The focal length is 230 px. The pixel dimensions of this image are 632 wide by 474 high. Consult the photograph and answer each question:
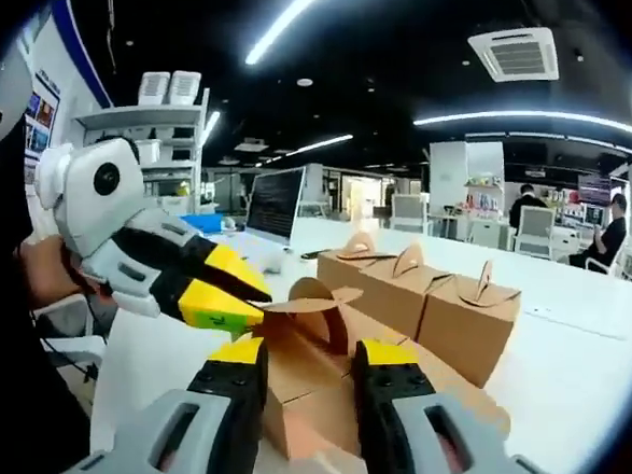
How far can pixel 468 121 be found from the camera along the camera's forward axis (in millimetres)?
3115

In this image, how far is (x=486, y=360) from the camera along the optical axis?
14.0 centimetres

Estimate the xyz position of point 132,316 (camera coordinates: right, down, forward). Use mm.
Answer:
(-280, 123, 249)

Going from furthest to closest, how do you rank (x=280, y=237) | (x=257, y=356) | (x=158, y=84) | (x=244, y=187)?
1. (x=244, y=187)
2. (x=158, y=84)
3. (x=280, y=237)
4. (x=257, y=356)

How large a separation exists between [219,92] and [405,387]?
3.899 meters

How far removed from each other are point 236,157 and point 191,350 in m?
5.719

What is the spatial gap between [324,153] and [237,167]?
2233 mm

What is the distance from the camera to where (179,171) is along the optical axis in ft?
6.800

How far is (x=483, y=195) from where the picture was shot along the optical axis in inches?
112.96

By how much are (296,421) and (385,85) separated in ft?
11.492

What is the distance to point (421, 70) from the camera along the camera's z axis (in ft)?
6.593

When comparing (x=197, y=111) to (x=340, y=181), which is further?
(x=340, y=181)

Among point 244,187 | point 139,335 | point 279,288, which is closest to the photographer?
point 139,335

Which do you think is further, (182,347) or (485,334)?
(182,347)

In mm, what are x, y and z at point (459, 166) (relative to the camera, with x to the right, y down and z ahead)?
(3044, -1485, 3960)

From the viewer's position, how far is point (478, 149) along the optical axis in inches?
118.49

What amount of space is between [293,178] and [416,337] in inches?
23.48

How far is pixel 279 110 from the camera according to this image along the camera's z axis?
364.7cm

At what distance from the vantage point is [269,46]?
5.479 feet

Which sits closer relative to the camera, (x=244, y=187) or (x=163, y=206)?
(x=163, y=206)

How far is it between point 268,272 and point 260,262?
3.5cm

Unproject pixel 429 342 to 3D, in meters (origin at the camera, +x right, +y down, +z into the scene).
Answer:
(0.116, 0.108, 0.194)

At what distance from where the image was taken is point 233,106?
3.344 metres
